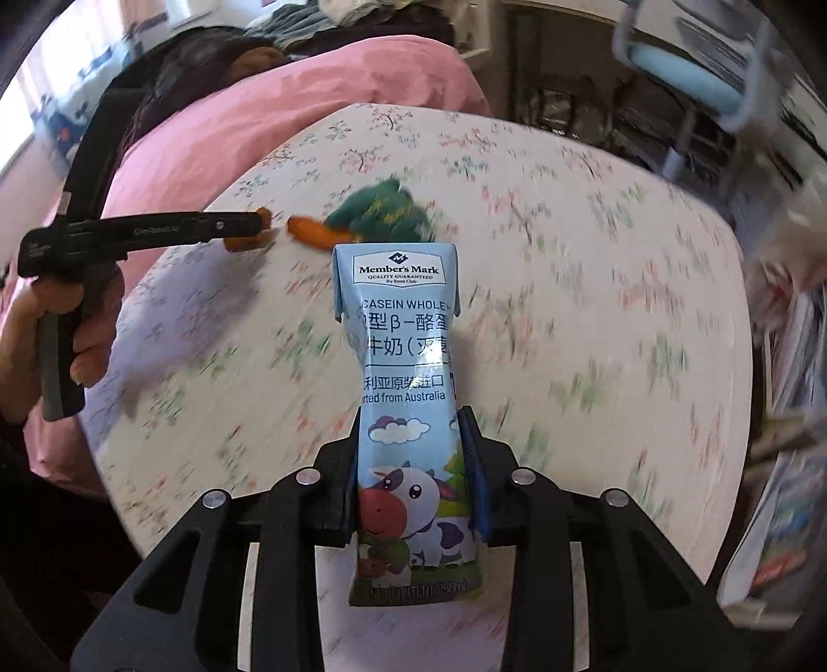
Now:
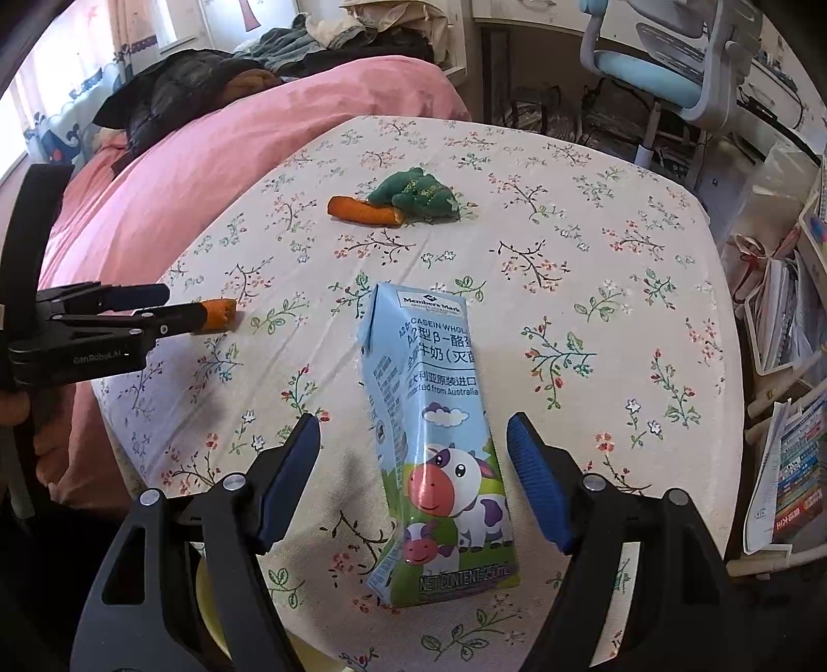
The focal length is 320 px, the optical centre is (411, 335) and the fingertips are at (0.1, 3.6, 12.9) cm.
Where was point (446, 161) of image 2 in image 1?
[435, 166]
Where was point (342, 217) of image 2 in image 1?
[302, 240]
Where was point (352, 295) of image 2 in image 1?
[291, 348]
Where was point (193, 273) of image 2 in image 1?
[159, 291]
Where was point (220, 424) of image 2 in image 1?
[167, 467]
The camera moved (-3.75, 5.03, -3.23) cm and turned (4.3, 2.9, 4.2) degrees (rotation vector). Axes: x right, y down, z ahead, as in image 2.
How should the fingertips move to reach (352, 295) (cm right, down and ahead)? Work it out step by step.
Match in image 1: (291, 348)
Lens distortion: small
With the camera's turn undone = (291, 348) rotated by (-4.3, -2.9, -4.2) degrees = (273, 382)
Disparity in y = 382 - 295 = 87 px
Pixels from centre = 382 - 335 = 47 px
Depth = (focal length * move down - pixels from centre * move ahead) / disparity = (320 * 5.03 - 47 * (-3.23)) / 87 = (1609.6 - (-151.81)) / 87 = 1761.41 / 87 = 20.2 cm
Right of the camera = (x - centre x) * depth / focal length = (352 - 411) * 20.2 / 320 = -3.7 cm
Down from the camera = (y - centre y) * depth / focal length = (295 - 335) * 20.2 / 320 = -2.5 cm
Offset = (right, down, depth) - fingertips = (-3.7, -2.5, 20.2) - (0.1, 3.6, 12.9) = (-3.8, -6.1, 7.3) cm
Between the fingers? no
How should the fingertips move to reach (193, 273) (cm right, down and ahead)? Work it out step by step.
Match in image 1: (159, 291)
Lens distortion: too large to triangulate
Depth by eye: about 23.7 cm
Right of the camera: about -19.9 cm
Down from the camera: about -5.7 cm
Offset = (right, down, depth) - fingertips = (-19.9, -5.7, 23.7) - (0.1, 3.6, 12.9) = (-20.0, -9.3, 10.8) cm
Between the fingers? no
